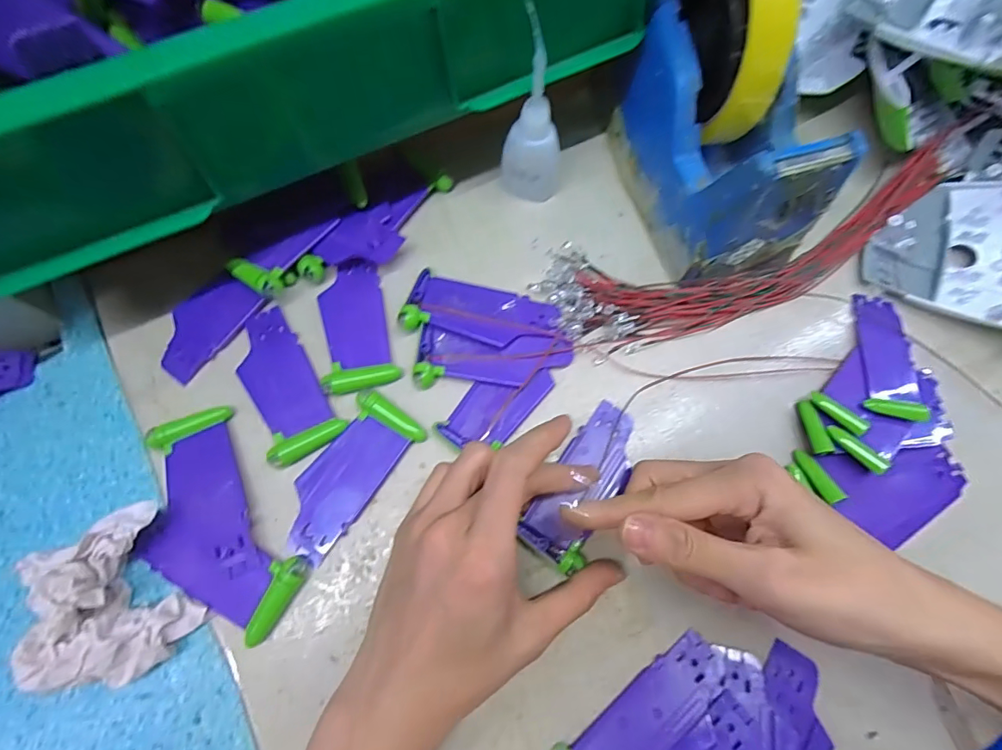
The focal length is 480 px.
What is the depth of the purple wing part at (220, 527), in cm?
25.0
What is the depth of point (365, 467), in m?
0.256
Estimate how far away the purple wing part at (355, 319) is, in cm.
28.6
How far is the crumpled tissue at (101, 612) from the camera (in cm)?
22.6
